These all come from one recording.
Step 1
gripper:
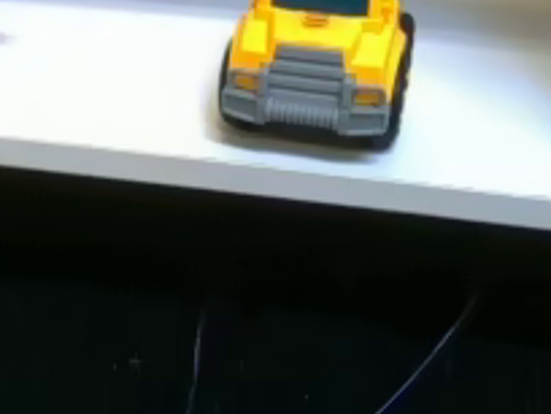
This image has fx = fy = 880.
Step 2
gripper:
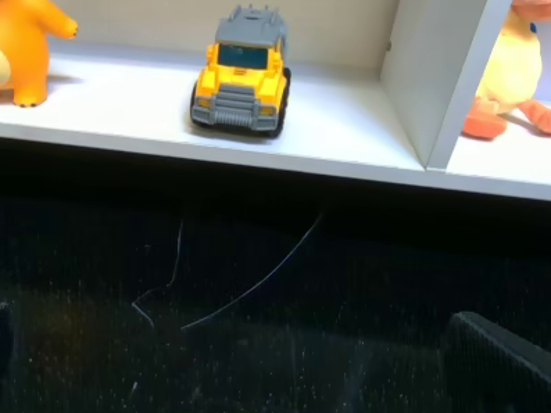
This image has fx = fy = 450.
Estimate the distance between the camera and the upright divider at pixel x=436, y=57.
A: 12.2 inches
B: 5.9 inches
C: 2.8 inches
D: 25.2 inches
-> A
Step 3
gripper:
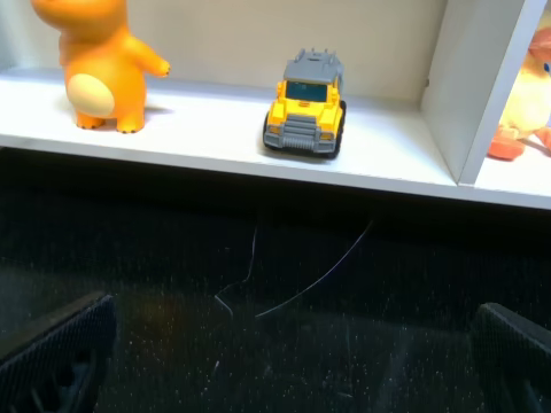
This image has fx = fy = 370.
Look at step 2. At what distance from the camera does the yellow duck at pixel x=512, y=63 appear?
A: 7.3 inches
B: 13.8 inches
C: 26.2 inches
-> B
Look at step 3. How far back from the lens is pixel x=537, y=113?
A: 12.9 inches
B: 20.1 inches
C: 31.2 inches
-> A
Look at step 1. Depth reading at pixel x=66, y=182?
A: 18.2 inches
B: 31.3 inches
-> A
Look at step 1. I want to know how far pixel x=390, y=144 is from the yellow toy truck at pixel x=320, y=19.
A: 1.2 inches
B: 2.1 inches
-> B
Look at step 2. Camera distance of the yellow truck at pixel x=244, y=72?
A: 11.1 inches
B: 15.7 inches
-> A
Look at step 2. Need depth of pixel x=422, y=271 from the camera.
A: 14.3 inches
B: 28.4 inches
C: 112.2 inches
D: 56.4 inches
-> A
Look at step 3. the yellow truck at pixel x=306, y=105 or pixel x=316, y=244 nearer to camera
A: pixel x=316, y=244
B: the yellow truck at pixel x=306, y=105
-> B
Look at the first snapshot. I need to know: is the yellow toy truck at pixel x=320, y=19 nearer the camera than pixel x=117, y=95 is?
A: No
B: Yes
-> B
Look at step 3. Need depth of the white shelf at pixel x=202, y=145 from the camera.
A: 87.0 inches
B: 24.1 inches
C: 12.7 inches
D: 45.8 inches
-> C
